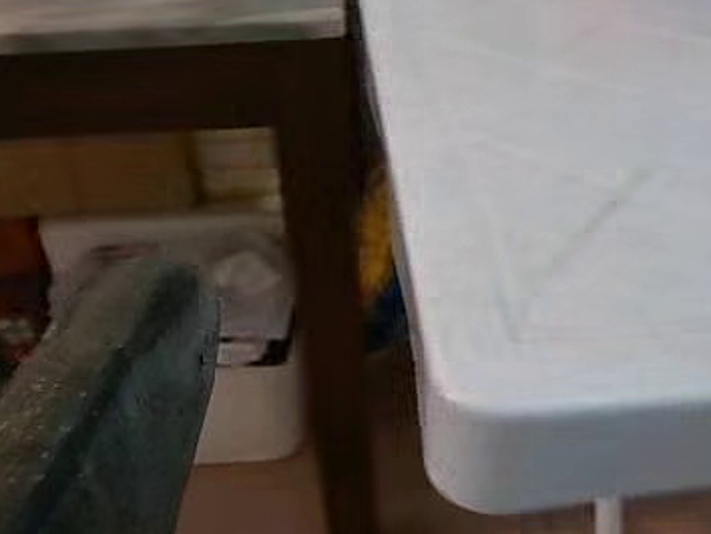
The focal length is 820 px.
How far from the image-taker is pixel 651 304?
0.27 meters

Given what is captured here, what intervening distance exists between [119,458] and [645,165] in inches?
13.01

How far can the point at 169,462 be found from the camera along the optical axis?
0.282ft

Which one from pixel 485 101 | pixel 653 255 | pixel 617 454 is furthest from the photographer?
pixel 485 101

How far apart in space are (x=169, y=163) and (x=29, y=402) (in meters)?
1.08

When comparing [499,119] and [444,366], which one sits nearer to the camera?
[444,366]

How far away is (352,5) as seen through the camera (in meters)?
0.69

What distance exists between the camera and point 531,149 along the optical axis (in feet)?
1.25

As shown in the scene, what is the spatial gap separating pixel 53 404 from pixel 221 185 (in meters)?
1.12

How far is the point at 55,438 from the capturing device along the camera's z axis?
0.219 ft

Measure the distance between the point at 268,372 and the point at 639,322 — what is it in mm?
854

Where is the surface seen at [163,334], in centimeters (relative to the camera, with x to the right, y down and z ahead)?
(-1.9, 0.7, 8.4)

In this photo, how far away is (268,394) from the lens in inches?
43.50

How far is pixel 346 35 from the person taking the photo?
601 mm

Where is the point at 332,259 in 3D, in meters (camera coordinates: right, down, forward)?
(-0.019, -0.007, 0.742)

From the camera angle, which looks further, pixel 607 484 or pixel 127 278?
pixel 607 484

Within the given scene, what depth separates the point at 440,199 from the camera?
0.34 meters

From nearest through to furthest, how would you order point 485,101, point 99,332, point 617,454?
1. point 99,332
2. point 617,454
3. point 485,101

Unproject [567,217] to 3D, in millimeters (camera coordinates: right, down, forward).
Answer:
(86, -20, 323)

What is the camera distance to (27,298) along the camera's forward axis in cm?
127.3

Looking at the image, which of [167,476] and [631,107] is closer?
[167,476]

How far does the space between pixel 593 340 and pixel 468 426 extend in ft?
0.18
